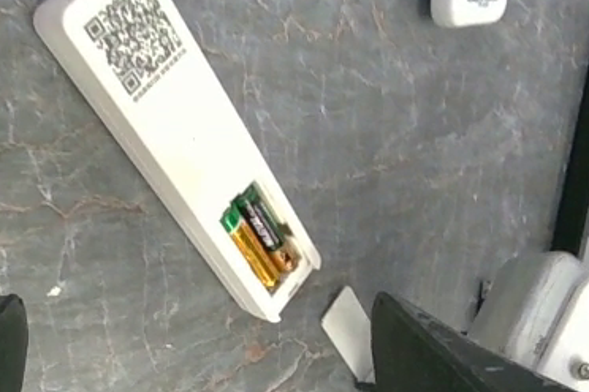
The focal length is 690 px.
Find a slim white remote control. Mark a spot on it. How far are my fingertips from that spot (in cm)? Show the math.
Where the fingertips would meet: at (196, 307), depth: about 14.9 cm
Slim white remote control: at (173, 131), depth: about 21.8 cm
Ahead = object depth - fingertip depth = 21.8 - 14.9 = 6.9 cm
Right of the fingertips: about -0.8 cm
Down from the fingertips: about -4.7 cm
Straight-line distance = sqrt(ahead^2 + right^2 + down^2) = sqrt(6.9^2 + (-0.8)^2 + (-4.7)^2) = 8.4 cm
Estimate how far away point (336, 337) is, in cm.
33.7
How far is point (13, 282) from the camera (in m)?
0.22
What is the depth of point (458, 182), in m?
0.38
